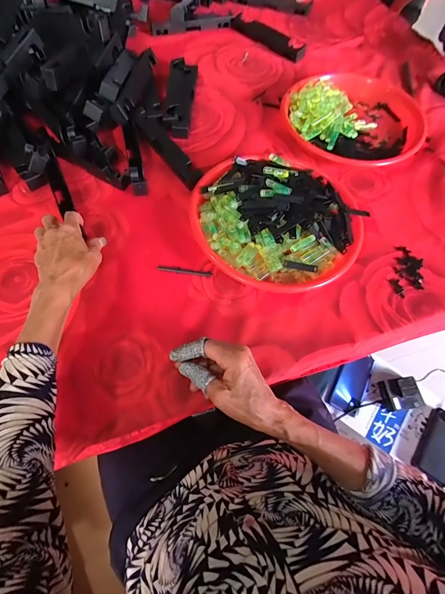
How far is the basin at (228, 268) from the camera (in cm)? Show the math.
Endpoints: (190, 226), (364, 226)
Real size ≈ 25.6 cm
Apparent size = 364 − 190 = 174 px
Focal length ≈ 320 px
Depth = focal length × real size / apparent size = 320 × 25.6 / 174 = 47.1 cm
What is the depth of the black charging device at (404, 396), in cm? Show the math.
Endpoints: (379, 402), (422, 396)
Real size ≈ 10.2 cm
Apparent size = √((422 − 379)² + (402 − 396)²) = 43 px
Depth = focal length × real size / apparent size = 320 × 10.2 / 43 = 75.9 cm
